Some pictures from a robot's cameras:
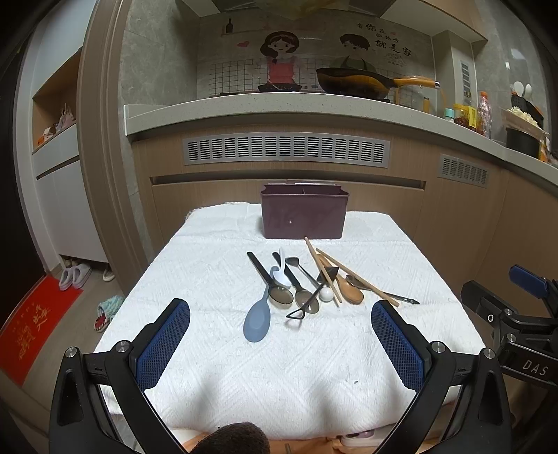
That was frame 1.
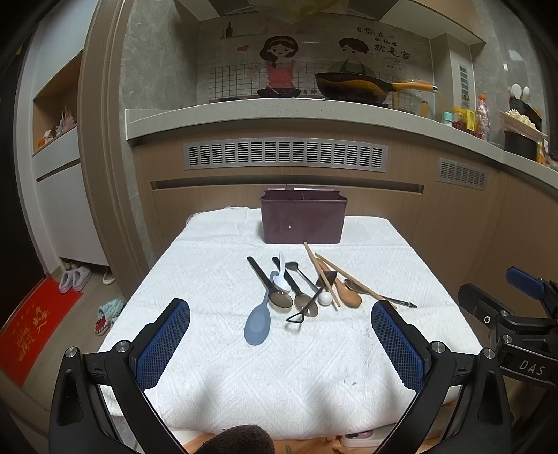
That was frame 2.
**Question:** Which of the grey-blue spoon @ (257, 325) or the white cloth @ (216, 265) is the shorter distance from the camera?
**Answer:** grey-blue spoon

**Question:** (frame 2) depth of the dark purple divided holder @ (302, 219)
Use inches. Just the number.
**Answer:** 17.9

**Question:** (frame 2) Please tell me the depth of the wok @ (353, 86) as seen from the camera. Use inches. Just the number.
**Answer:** 23.3

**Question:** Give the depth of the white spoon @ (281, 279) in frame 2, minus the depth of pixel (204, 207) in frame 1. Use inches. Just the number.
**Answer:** -10.6

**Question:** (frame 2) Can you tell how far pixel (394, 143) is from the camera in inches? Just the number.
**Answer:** 20.1

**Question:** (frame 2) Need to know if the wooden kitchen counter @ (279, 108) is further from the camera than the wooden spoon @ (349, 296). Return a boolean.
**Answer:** true

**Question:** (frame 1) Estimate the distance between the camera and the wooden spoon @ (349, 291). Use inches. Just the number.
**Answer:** 12.6

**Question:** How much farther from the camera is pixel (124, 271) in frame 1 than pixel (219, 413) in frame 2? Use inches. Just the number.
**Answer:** 17.8

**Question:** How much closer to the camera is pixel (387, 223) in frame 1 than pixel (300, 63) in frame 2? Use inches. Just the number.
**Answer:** 11.6

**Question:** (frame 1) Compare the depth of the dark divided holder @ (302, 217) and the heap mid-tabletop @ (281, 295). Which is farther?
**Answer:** dark divided holder

